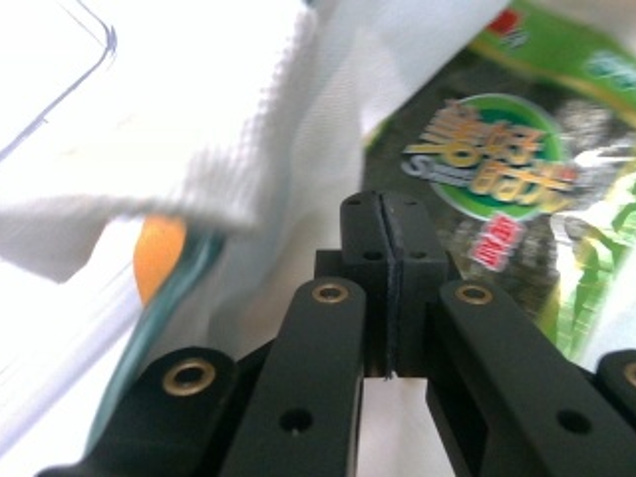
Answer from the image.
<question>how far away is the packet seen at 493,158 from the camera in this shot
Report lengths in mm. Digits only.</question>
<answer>151</answer>
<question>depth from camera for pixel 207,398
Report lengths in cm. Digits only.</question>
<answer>5.9</answer>
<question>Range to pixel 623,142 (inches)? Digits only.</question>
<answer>5.7</answer>
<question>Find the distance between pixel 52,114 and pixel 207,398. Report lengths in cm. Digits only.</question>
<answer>18.5</answer>
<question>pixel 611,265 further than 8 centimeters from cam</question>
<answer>Yes.</answer>
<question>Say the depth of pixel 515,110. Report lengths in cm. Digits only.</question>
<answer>15.4</answer>
